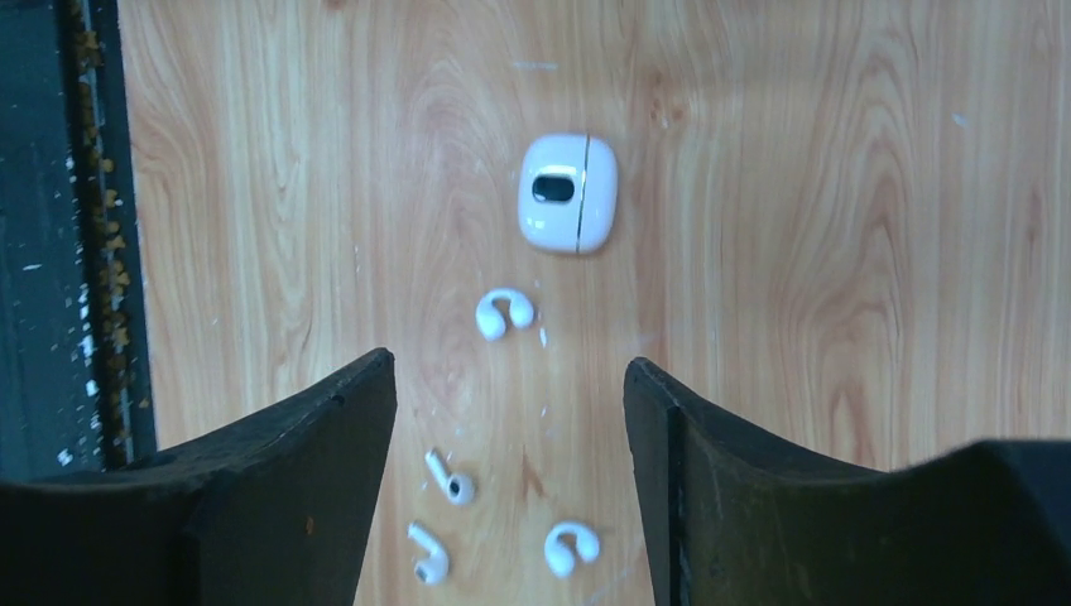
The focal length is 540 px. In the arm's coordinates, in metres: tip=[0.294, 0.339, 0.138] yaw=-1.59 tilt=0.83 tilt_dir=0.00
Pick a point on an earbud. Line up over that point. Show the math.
Earbud: pixel (560, 556)
Where the gripper would land: (526, 325)
Gap right in the picture: about 0.016 m
Gap up in the picture: about -0.116 m
Picture right, in the arm's axes = (cos(yaw), sin(yaw)) = (cos(-1.59), sin(-1.59)) = (-0.019, -1.000)
Picture up, in the arm's axes = (-sin(yaw), cos(yaw)) = (1.000, -0.019)
Move = gap right * picture right + gap up * picture up = 0.016 * (-0.019, -1.000) + (-0.116) * (1.000, -0.019) = (-0.116, -0.014) m
Target = tip + move = (0.294, 0.339) + (-0.116, -0.014) = (0.178, 0.325) m
Distance to move = sqrt((-0.116)^2 + (-0.014)^2) = 0.117 m
Lined up before moving (within 0.02 m)? 0.117 >= 0.02, so no
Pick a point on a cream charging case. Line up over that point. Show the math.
Cream charging case: pixel (567, 195)
Where the gripper would land: (526, 325)
Gap right in the picture: about 0.020 m
Gap up in the picture: about 0.059 m
Picture right, in the arm's axes = (cos(yaw), sin(yaw)) = (cos(-1.59), sin(-1.59)) = (-0.019, -1.000)
Picture up, in the arm's axes = (-sin(yaw), cos(yaw)) = (1.000, -0.019)
Move = gap right * picture right + gap up * picture up = 0.020 * (-0.019, -1.000) + 0.059 * (1.000, -0.019) = (0.059, -0.021) m
Target = tip + move = (0.294, 0.339) + (0.059, -0.021) = (0.353, 0.318) m
Distance to move = sqrt(0.059^2 + (-0.021)^2) = 0.063 m
Lined up before moving (within 0.02 m)? 0.063 >= 0.02, so no
